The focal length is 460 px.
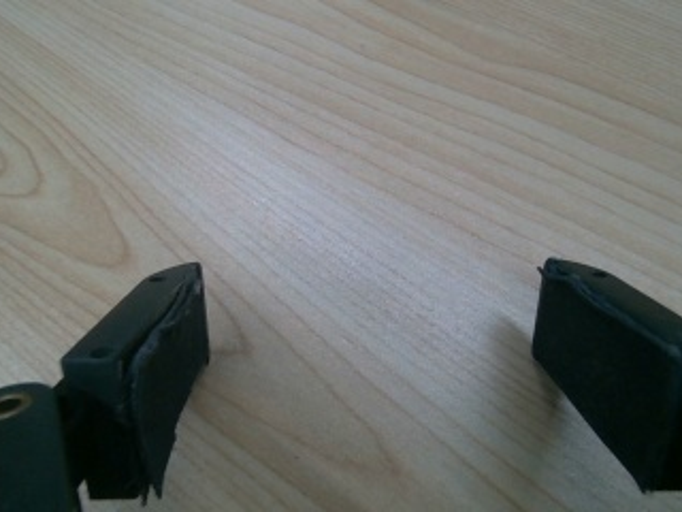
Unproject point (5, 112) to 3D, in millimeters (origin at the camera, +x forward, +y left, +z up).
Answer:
(141, 104, 45)

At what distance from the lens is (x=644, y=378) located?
0.210 feet

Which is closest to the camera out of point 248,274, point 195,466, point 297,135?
point 195,466

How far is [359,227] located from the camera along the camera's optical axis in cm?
12.2

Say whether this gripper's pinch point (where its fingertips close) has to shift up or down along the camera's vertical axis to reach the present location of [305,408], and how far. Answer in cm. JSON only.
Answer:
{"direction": "down", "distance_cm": 2.6}

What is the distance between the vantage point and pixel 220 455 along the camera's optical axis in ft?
0.313

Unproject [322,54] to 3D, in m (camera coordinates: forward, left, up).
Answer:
(0.155, 0.006, 0.068)

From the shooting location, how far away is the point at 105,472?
0.062 meters

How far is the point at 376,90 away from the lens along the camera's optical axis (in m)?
0.146

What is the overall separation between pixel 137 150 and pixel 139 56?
4.2 cm

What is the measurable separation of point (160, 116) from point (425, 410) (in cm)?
11.3

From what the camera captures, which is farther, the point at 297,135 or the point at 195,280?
the point at 297,135

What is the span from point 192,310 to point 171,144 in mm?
72

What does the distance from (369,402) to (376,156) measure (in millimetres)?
68

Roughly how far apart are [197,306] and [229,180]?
55 mm

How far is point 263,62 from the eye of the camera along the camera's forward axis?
0.153m

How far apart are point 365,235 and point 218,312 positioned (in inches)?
1.63

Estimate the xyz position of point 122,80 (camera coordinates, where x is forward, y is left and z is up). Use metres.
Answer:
(0.148, 0.071, 0.057)

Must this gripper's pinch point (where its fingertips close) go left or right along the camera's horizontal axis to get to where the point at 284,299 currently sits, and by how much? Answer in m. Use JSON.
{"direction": "left", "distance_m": 0.021}

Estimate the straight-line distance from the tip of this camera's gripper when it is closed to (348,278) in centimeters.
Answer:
0.6

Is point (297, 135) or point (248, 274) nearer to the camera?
point (248, 274)

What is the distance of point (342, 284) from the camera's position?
11.4 cm

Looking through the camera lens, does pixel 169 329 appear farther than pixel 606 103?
No

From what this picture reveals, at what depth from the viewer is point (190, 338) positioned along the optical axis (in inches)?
3.16

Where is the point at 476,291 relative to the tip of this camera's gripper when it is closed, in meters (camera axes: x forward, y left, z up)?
(0.001, -0.026, -0.002)

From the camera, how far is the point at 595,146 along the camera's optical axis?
13.6 centimetres

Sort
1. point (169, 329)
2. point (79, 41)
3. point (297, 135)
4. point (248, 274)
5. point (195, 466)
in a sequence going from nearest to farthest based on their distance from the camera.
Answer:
point (169, 329) < point (195, 466) < point (248, 274) < point (297, 135) < point (79, 41)
